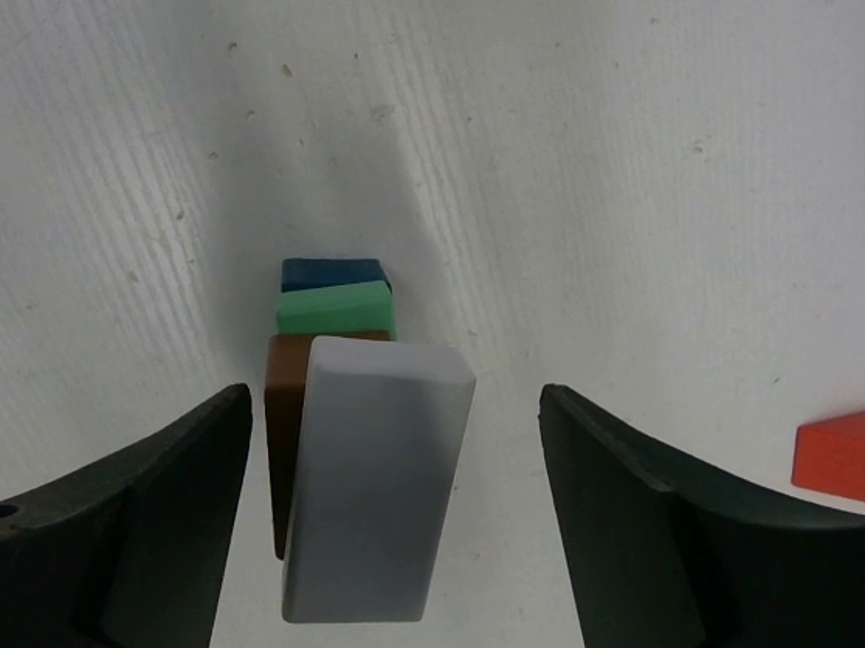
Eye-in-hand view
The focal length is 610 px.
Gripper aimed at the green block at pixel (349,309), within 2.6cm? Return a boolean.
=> True
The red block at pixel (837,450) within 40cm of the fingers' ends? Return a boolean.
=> True
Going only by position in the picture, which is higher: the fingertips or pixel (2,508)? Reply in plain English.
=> The fingertips are higher in the picture.
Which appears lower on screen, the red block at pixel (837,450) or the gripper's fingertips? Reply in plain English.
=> In the 2D image, the red block at pixel (837,450) appears lower than the gripper's fingertips.
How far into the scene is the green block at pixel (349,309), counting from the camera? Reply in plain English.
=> I'd say 15.2cm.
